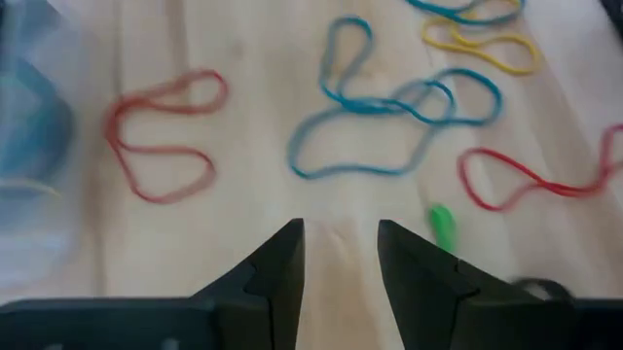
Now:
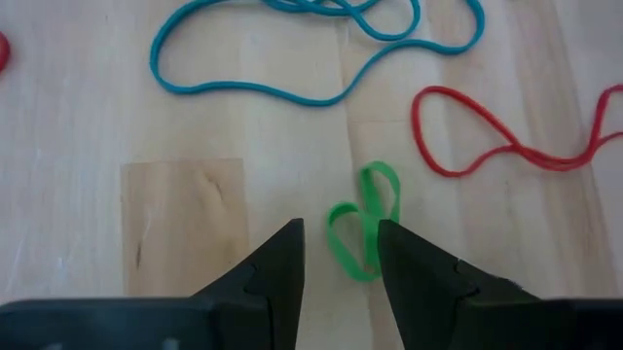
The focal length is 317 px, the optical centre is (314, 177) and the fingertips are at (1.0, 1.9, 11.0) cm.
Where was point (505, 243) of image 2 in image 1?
[546, 258]
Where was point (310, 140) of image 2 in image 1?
[394, 197]
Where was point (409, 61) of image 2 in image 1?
[452, 134]
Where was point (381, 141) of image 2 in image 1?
[441, 192]
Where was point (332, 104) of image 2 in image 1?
[405, 171]
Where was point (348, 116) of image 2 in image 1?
[417, 178]
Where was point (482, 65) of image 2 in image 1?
[505, 128]
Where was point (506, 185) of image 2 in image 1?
[541, 213]
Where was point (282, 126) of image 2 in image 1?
[375, 191]
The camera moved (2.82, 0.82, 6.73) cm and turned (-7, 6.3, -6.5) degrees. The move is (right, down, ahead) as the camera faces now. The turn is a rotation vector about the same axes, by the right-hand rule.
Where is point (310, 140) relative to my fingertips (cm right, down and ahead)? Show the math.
Same point in image 1: (394, 197)
Lens distortion: small
Corrected for the turn = (394, 197) rotated by (7, -6.3, 6.5) degrees = (357, 165)
Parallax in x = 357 - 310 = 47 px
Pixels from centre = 357 - 314 = 43 px
Depth = (focal length × move right - pixels from centre × move ahead) / parallax = (317 × 2.82 - 43 × 6.73) / 47 = (893.94 - 289.39) / 47 = 604.55 / 47 = 12.9 cm
Right of the camera = (x - centre x) × depth / focal length = (310 - 314) × 12.9 / 317 = -0.2 cm
Down from the camera = (y - centre y) × depth / focal length = (140 - 177) × 12.9 / 317 = -1.5 cm
From the fingertips = (right, down, depth) - fingertips = (-0.2, -1.5, 12.9) - (1.0, 1.9, 11.0) = (-1.2, -3.4, 1.9) cm
Between the fingers? no
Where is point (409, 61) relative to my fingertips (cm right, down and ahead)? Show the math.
Same point in image 1: (452, 134)
Lens distortion: small
Corrected for the turn = (452, 134) rotated by (7, -6.3, 6.5) degrees = (421, 110)
Parallax in y = 110 - 61 = 49 px
Pixels from centre = 110 - 177 = -67 px
Depth = (focal length × move down - pixels from centre × move ahead) / parallax = (317 × 0.82 - (-67) × 6.73) / 49 = (259.94 - (-450.91)) / 49 = 710.85 / 49 = 14.5 cm
Right of the camera = (x - centre x) × depth / focal length = (409 - 314) × 14.5 / 317 = 4.3 cm
Down from the camera = (y - centre y) × depth / focal length = (61 - 177) × 14.5 / 317 = -5.3 cm
From the fingertips = (right, down, depth) - fingertips = (4.3, -5.3, 14.5) - (1.0, 1.9, 11.0) = (3.3, -7.2, 3.5) cm
Between the fingers? no
